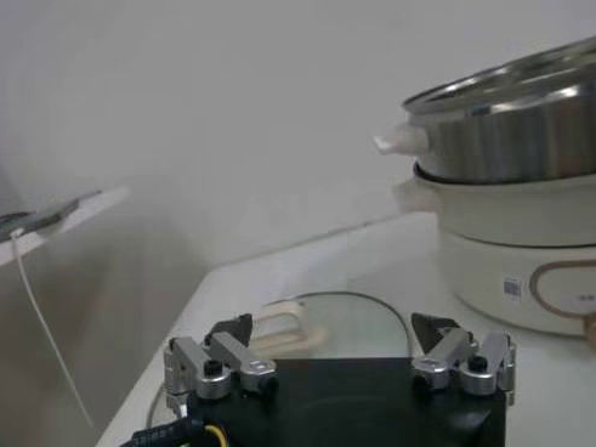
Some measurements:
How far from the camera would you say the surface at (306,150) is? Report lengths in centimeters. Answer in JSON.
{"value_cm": 72.4}
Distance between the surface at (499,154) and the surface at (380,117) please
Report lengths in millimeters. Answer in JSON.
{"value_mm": 419}
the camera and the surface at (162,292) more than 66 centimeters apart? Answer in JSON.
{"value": true}
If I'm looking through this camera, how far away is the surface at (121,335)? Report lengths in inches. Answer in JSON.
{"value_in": 34.3}
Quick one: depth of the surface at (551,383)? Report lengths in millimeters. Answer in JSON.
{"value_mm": 293}
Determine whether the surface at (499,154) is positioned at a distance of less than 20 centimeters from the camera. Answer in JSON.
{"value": false}
